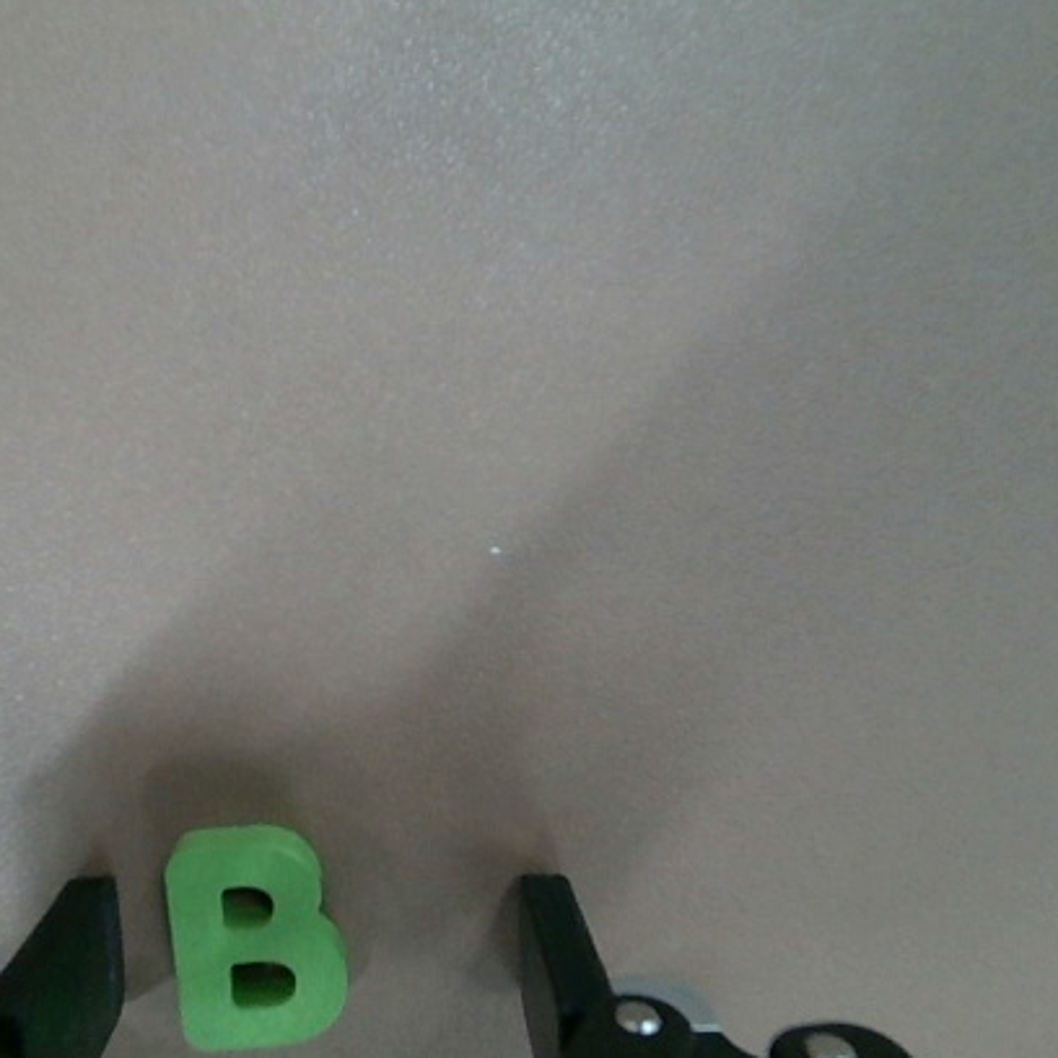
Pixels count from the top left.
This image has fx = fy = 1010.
Q: Ignore everything else; how wide is the green letter at (x=255, y=940)? Tell me briefly.
A: 2.4 cm, roughly.
Q: length the green letter at (x=255, y=940) please
Tell me briefly.
A: close to 3.4 cm
